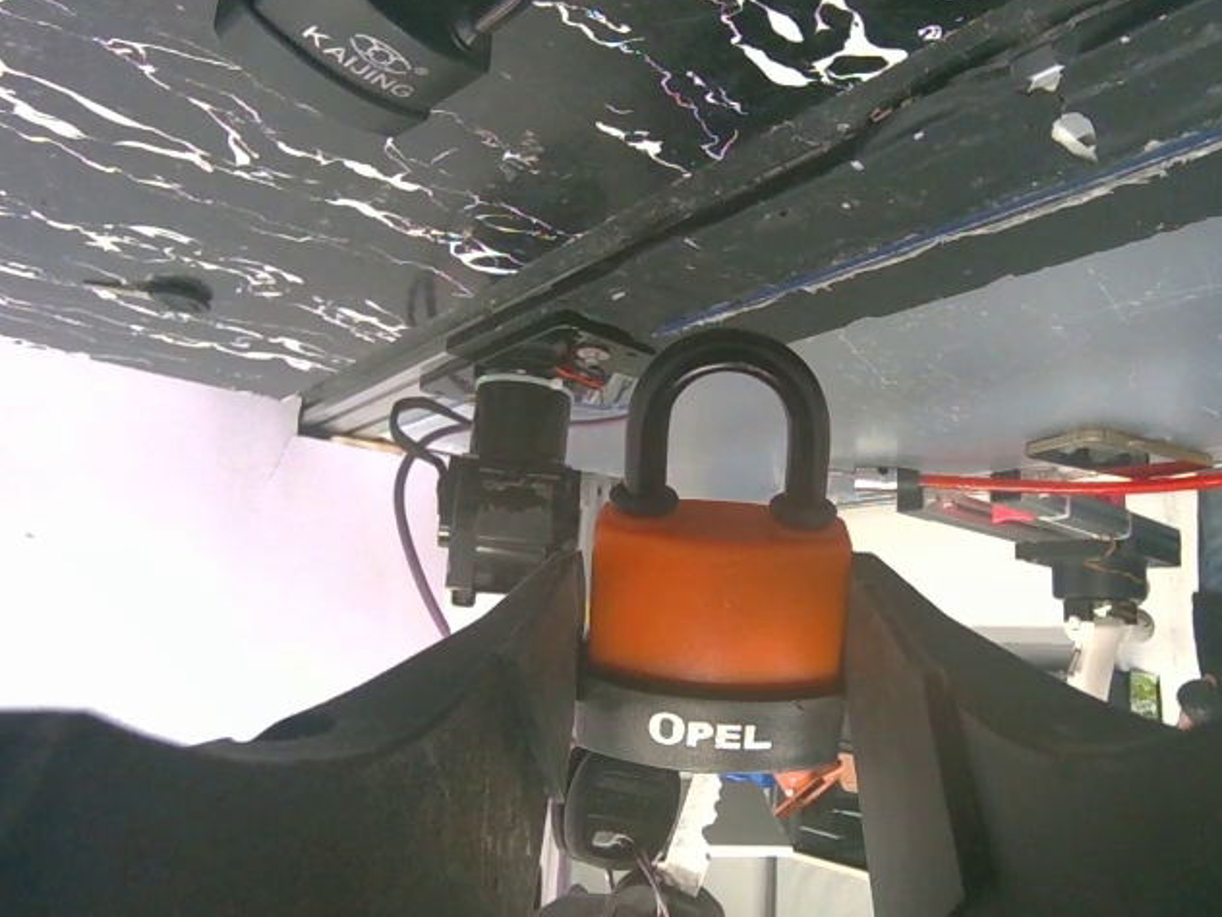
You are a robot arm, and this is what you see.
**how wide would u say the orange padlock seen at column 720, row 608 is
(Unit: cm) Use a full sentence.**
The orange padlock seen at column 720, row 608 is roughly 4.2cm across.

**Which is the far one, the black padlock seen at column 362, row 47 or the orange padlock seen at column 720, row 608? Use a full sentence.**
Of the pair the black padlock seen at column 362, row 47 and the orange padlock seen at column 720, row 608, the one farther out is the black padlock.

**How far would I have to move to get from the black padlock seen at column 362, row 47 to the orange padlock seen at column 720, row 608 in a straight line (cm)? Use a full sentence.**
The distance separating the black padlock seen at column 362, row 47 and the orange padlock seen at column 720, row 608 is roughly 18.8cm.

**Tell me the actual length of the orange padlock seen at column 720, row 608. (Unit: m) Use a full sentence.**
In the real world, the longest dimension of the orange padlock seen at column 720, row 608 is about 0.073m.

